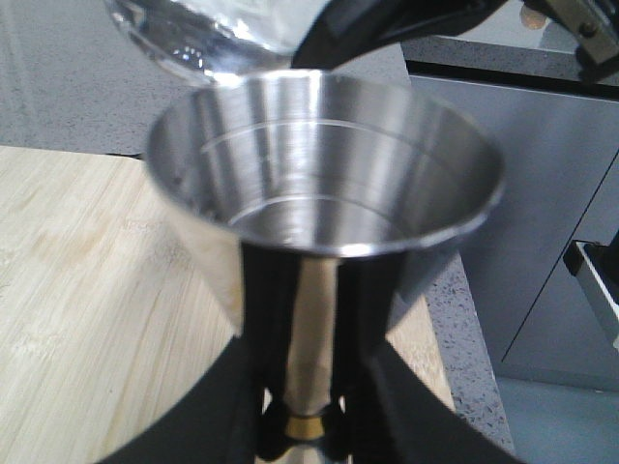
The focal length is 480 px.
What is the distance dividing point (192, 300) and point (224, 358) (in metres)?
0.147

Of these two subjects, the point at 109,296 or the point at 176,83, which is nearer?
the point at 109,296

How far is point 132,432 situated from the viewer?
0.172 metres

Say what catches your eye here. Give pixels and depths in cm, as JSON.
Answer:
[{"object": "rigid steel jigger", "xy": [324, 185], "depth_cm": 11.4}]

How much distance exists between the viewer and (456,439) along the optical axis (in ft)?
0.214

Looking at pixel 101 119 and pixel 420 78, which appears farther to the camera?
pixel 420 78

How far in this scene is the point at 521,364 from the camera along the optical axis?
1176 millimetres

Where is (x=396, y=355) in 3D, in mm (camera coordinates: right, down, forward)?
(16, 26, 87)

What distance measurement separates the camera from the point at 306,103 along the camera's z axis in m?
0.104

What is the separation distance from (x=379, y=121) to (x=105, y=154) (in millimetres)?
303

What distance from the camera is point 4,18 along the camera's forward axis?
0.567m

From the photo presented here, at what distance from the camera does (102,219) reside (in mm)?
264

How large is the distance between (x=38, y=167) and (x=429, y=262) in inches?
11.72

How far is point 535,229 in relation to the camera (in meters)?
0.906

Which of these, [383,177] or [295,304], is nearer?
[295,304]

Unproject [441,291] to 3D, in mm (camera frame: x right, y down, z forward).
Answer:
(75, 45, 274)

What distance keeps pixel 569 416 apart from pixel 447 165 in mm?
1358

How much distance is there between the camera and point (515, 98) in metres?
0.748
